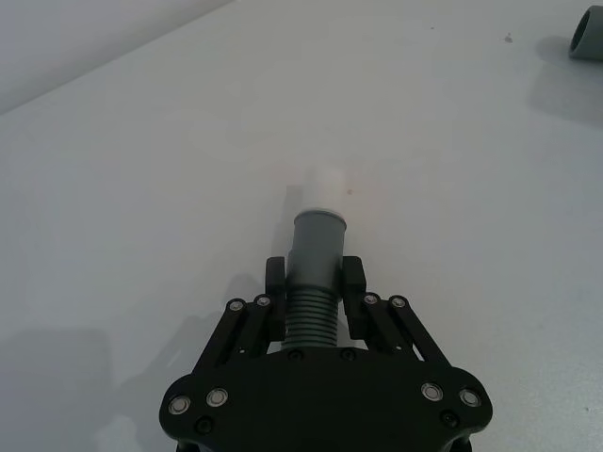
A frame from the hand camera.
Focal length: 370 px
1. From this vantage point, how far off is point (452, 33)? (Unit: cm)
26.9 cm.
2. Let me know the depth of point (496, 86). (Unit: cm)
24.3 cm.
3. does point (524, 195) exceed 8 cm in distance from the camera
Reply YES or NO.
YES.
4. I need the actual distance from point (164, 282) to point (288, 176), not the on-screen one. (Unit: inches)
3.6 in.
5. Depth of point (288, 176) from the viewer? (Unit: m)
0.223 m.
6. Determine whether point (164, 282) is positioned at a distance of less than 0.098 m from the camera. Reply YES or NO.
NO.
